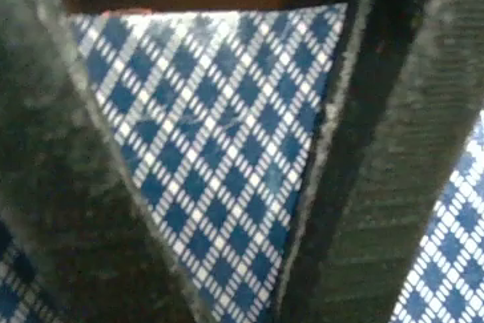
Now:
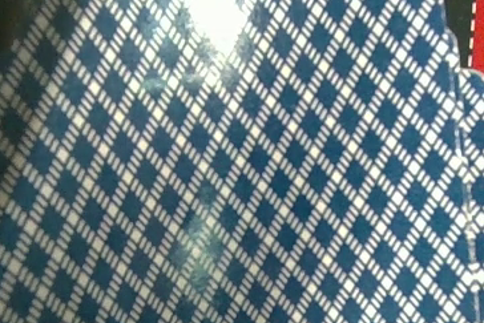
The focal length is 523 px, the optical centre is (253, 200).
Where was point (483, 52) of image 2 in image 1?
out of view
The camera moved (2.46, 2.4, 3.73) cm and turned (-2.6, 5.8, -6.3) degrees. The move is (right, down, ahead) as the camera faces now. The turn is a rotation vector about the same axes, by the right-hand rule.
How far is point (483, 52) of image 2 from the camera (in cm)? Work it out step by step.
In image 1: out of view, so can't triangulate
Estimated depth ≈ 19.6 cm
